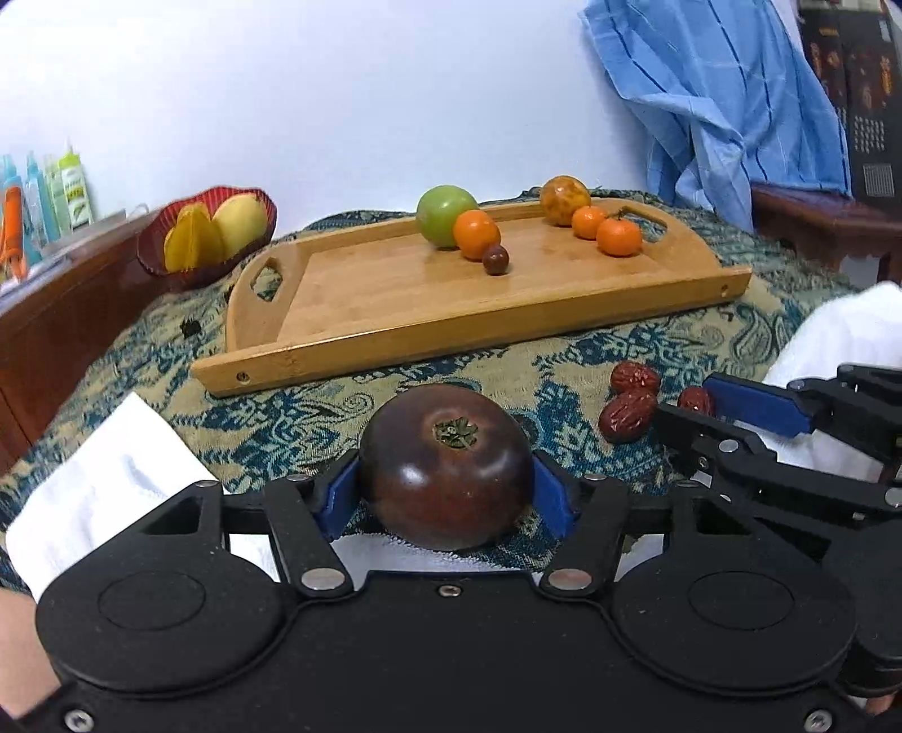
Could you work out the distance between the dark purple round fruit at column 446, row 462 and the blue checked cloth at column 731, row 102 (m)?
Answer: ~0.930 m
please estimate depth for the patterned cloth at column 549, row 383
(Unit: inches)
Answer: ~8.7 in
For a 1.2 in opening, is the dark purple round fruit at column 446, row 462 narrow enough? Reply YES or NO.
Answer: NO
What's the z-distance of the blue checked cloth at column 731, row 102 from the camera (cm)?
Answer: ~59.9 cm
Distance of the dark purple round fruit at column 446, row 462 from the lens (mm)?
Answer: ~127 mm
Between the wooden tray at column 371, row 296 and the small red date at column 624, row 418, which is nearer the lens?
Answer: the small red date
